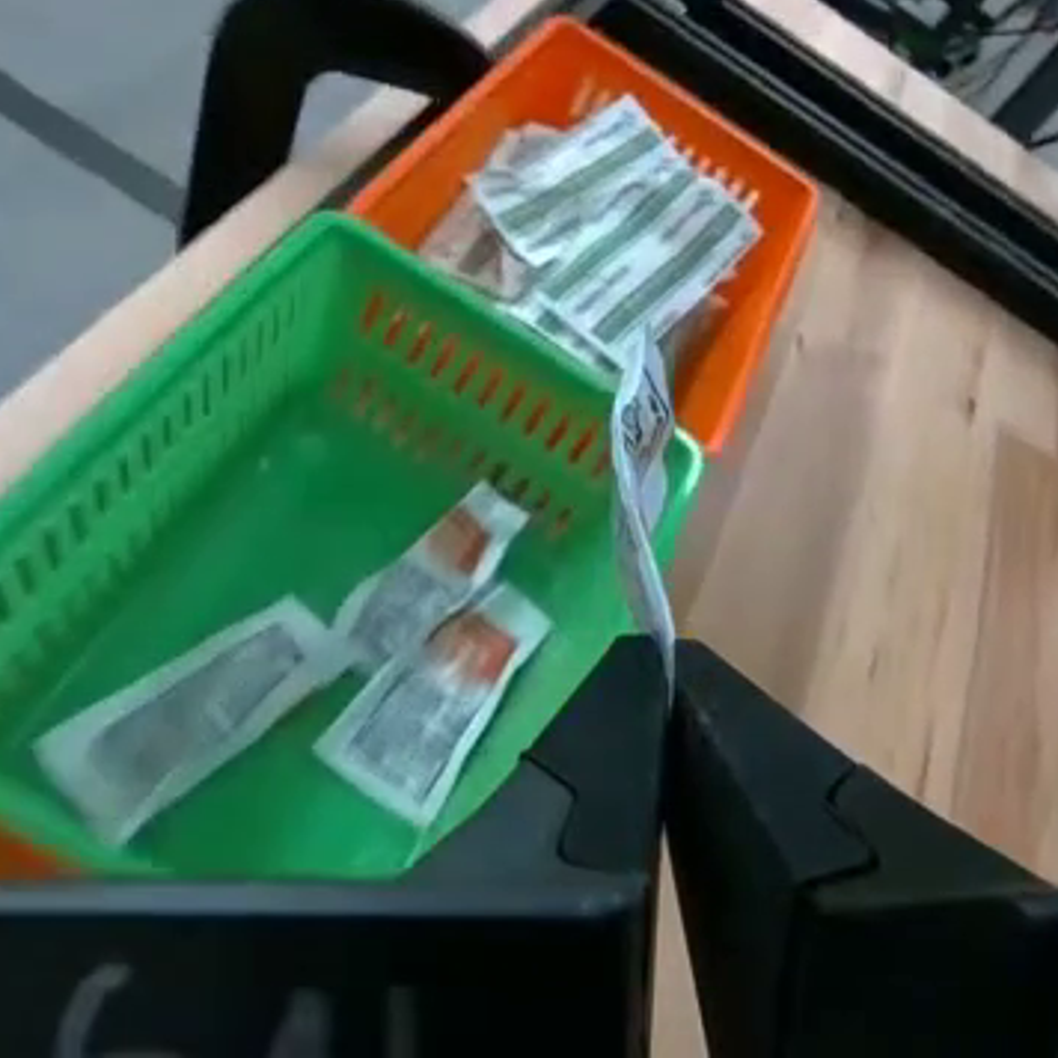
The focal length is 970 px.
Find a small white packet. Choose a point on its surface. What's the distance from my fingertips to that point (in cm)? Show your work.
Where the fingertips would meet: pixel (675, 699), depth ≈ 11.0 cm
Small white packet: pixel (396, 741), depth ≈ 22.2 cm
Ahead = object depth - fingertip depth = 22.2 - 11.0 = 11.2 cm
Right of the fingertips ≈ -5.4 cm
Down from the fingertips ≈ 2.9 cm
Total distance = √(ahead² + right² + down²) = √(11.2² + (-5.4)² + 2.9²) = 12.8 cm
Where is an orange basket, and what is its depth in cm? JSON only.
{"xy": [569, 72], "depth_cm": 33.2}
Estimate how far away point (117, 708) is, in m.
0.20
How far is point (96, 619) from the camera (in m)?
0.21
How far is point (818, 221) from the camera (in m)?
0.44
